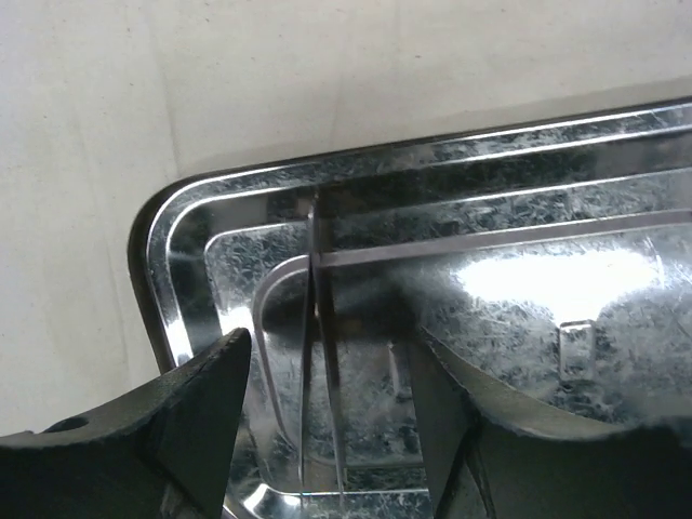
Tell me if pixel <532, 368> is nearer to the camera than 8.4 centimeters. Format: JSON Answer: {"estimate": false}
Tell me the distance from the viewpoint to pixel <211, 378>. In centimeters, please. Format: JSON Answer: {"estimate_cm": 10.2}
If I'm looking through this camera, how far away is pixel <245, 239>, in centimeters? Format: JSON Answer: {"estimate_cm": 14.9}
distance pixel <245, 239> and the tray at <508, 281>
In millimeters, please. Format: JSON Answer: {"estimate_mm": 93}
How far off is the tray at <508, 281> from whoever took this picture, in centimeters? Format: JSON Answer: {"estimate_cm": 14.4}
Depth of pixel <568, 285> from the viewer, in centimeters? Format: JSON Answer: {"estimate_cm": 14.2}
